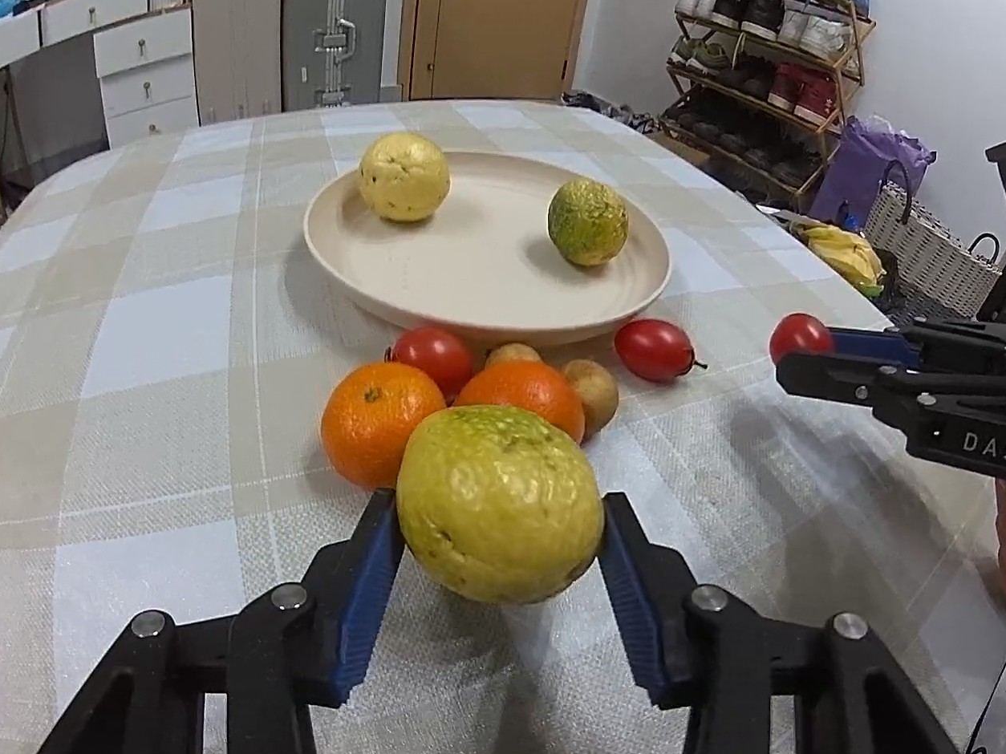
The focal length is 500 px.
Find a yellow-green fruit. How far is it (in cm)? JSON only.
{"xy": [496, 495], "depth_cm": 9.6}
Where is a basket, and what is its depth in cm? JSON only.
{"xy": [902, 227], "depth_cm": 71.7}
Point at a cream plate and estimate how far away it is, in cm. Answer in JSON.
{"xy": [478, 270], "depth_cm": 25.4}
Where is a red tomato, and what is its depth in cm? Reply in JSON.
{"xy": [803, 332], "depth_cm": 17.7}
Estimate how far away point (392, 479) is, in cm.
14.4
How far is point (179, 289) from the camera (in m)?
0.221
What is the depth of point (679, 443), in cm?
19.2
